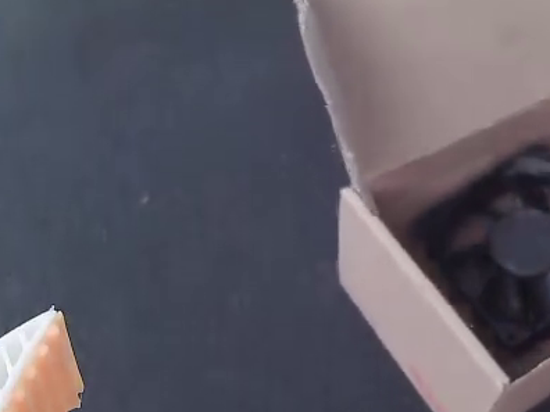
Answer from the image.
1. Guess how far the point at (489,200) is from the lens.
43.4 centimeters
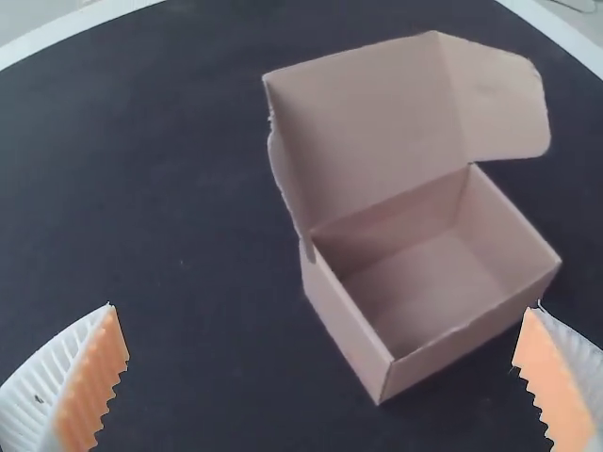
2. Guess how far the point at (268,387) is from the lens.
41.5 centimeters
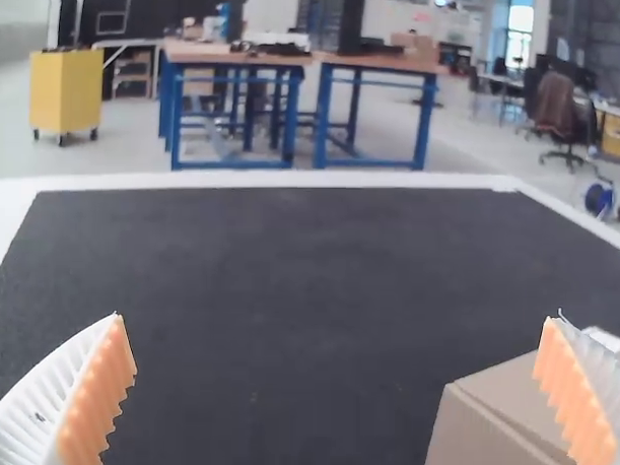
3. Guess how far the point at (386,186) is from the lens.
110.7 centimeters
